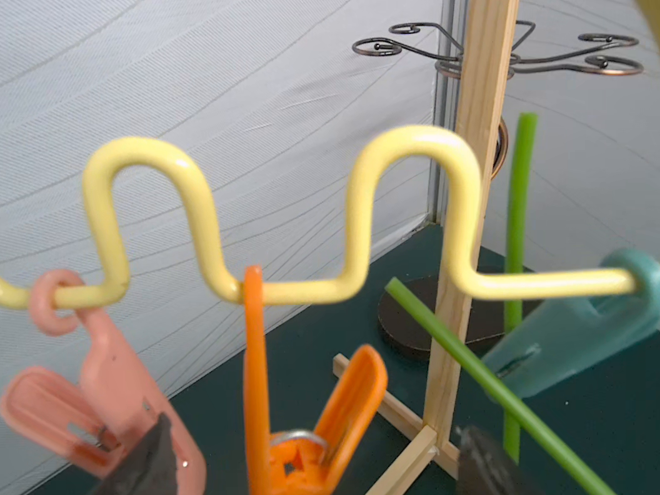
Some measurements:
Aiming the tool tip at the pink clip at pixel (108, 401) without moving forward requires 4.7cm to the left and 1.1cm up.
